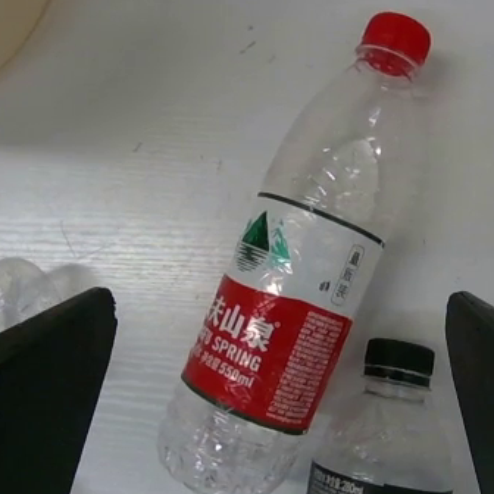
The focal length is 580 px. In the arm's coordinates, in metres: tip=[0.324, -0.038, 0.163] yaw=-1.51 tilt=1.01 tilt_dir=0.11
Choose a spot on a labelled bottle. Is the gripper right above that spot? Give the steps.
Labelled bottle: pixel (340, 178)
Going straight down, the gripper lands at: (304, 306)
Gap right in the image: about 0.014 m
Gap up in the image: about 0.053 m
Image right, in the arm's axes = (cos(yaw), sin(yaw)) = (cos(-1.51), sin(-1.51)) = (0.061, -0.998)
Image up, in the arm's axes = (-sin(yaw), cos(yaw)) = (0.998, 0.061)
Move = gap right * image right + gap up * image up = 0.014 * (0.061, -0.998) + 0.053 * (0.998, 0.061) = (0.054, -0.011) m
New position = tip + move = (0.324, -0.038) + (0.054, -0.011) = (0.378, -0.049) m
Distance to move = sqrt(0.054^2 + (-0.011)^2) = 0.055 m
Lined up (within 0.02 m)? 0.055 >= 0.02, so no
